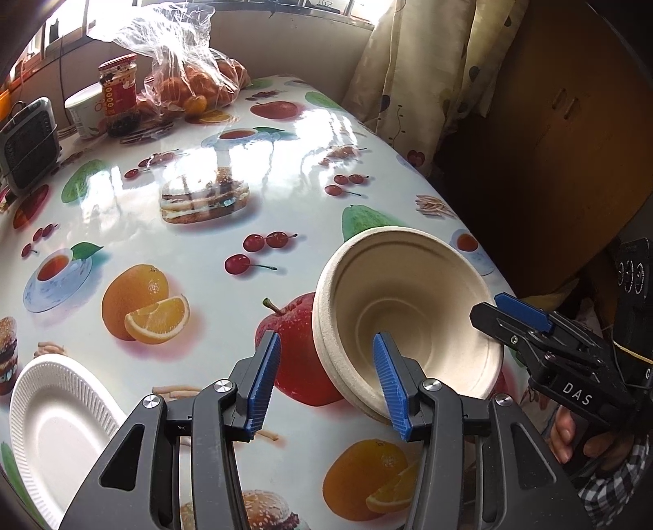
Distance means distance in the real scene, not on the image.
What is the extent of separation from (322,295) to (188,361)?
0.104 meters

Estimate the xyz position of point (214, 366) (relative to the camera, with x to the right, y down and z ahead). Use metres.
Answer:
(-0.074, 0.062, 0.148)

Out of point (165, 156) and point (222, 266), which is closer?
point (222, 266)

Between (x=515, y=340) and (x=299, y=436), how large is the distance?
148mm

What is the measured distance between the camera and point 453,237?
272 millimetres

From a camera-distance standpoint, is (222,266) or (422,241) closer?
(422,241)

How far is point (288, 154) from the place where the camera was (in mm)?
292

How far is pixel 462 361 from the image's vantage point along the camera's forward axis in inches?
5.74

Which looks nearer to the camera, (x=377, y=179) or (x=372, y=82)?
(x=377, y=179)

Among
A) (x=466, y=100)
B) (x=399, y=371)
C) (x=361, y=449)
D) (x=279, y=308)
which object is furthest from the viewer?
(x=466, y=100)

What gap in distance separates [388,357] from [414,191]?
0.886 feet

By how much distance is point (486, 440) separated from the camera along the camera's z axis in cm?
5.3

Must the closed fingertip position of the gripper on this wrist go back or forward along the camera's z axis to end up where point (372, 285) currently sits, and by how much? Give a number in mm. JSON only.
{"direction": "forward", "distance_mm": 38}

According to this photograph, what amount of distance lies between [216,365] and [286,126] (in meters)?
0.343

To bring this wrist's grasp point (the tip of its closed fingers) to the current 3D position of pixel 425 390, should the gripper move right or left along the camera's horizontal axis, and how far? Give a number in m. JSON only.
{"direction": "right", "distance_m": 0.034}

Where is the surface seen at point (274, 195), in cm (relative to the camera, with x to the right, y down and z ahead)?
(-5.1, -8.0, 24.5)

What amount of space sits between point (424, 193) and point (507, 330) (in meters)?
0.235

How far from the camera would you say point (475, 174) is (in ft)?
2.504

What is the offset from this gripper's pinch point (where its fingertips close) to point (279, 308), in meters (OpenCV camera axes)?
(-0.033, -0.009, 0.053)

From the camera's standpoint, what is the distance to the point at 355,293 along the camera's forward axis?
161 millimetres

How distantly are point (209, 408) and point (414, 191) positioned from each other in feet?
1.047

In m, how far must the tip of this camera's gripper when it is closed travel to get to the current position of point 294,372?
0.049

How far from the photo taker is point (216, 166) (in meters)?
0.252

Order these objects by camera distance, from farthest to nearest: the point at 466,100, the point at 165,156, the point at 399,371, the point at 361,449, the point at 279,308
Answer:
the point at 466,100, the point at 165,156, the point at 279,308, the point at 361,449, the point at 399,371

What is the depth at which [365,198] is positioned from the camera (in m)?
0.275

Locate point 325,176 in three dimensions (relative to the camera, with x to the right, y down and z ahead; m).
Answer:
(0.001, -0.116, 0.282)

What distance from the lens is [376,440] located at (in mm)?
145
